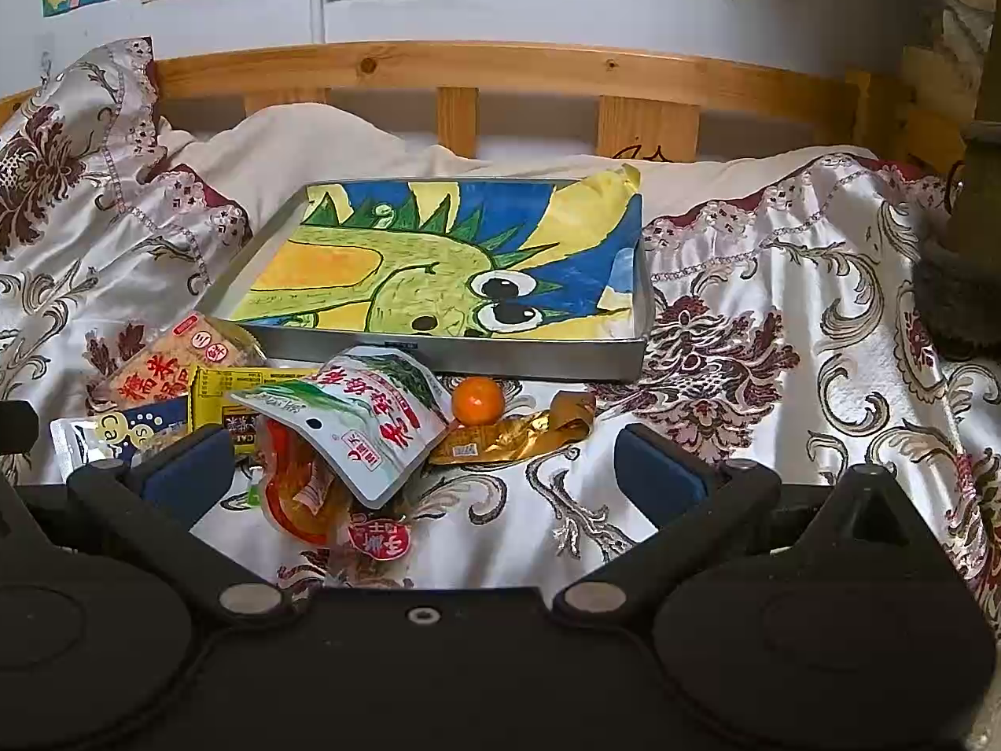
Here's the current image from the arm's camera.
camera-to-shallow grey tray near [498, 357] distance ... 0.396 m
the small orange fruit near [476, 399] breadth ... 0.033 m
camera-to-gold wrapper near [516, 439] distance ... 0.326 m
